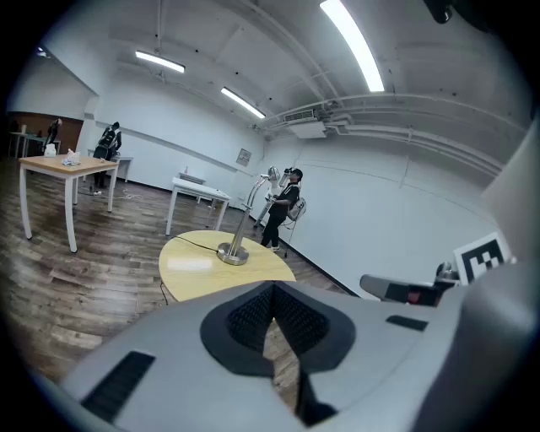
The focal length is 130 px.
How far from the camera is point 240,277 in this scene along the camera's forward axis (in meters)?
0.466

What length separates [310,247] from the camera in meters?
2.664

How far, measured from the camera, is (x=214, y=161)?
377.3 cm

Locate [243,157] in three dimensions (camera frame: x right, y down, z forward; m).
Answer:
(-0.976, -2.112, 4.210)

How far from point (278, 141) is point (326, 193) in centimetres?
272.7

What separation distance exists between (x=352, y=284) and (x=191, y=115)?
18.903 feet

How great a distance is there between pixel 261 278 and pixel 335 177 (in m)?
2.665

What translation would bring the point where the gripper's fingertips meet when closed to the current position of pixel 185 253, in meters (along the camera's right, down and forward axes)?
(-0.353, 0.094, 0.336)

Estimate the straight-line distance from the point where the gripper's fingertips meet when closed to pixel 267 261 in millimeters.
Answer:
577

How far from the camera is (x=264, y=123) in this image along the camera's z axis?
3555mm

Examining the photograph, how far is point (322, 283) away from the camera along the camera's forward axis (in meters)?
2.004

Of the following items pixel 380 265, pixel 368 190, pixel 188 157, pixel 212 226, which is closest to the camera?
pixel 380 265

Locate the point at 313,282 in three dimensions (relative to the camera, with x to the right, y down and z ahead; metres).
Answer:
(0.706, 1.091, 1.935)

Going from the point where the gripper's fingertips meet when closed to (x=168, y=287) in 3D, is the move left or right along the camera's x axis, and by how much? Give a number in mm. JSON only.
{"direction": "left", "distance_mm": 299}

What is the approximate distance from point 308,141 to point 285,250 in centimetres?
295.3

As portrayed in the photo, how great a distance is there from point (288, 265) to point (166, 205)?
2.943m

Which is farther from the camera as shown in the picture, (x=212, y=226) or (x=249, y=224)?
(x=249, y=224)

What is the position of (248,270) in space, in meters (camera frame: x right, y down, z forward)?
(-0.098, 0.233, 0.526)

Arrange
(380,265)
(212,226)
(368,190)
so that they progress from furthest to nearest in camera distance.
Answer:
(212,226) > (368,190) > (380,265)

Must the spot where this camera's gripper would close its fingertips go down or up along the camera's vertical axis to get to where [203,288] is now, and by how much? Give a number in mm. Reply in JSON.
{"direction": "down", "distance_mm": 170}

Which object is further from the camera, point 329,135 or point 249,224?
point 249,224

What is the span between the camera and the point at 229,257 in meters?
0.511

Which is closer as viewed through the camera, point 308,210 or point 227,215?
point 308,210

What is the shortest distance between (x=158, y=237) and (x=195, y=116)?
3669 mm

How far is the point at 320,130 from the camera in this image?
2.434 metres

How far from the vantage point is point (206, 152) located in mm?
3516

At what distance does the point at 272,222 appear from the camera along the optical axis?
2.290 metres
